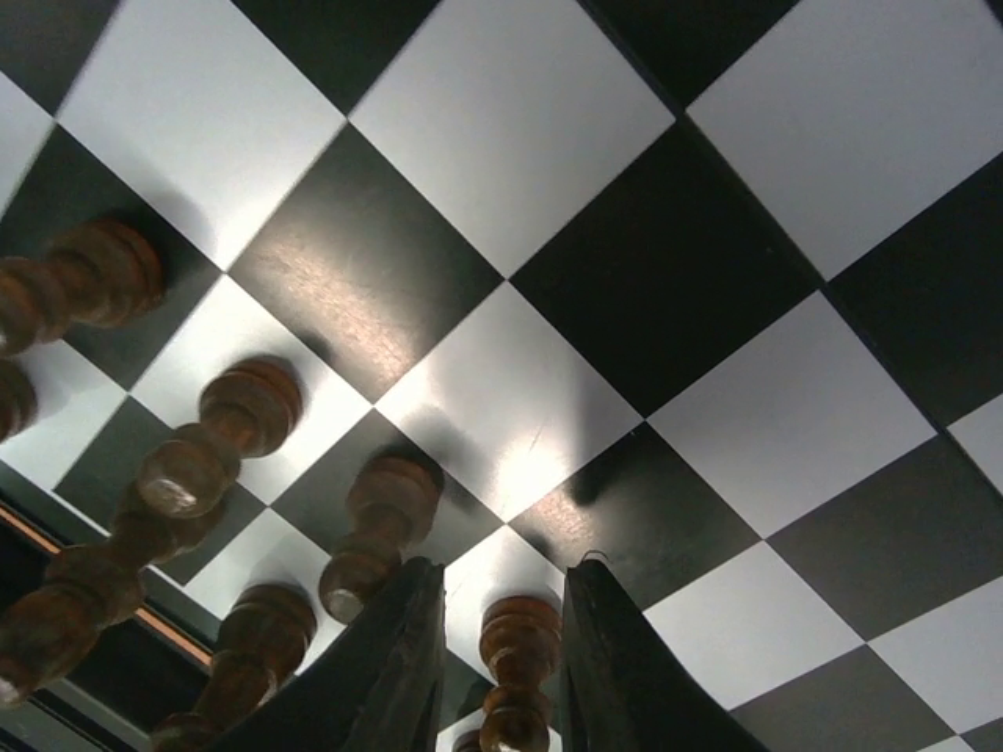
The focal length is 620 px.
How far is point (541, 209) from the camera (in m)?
0.087
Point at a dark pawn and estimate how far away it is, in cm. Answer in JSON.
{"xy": [270, 627], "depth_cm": 11.7}
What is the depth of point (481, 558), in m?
0.114
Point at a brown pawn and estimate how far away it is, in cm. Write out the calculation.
Location: (99, 278)
Endpoints: (60, 237), (83, 321)
Apparent span = √((83 - 60)² + (321 - 237)²) = 87 px
Actual span ≈ 1.3 cm
Distance = focal length × actual span / apparent span = 620 × 1.3 / 87 = 9.3 cm
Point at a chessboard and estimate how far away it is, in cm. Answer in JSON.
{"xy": [649, 265], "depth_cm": 8.9}
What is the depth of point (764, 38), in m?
0.076
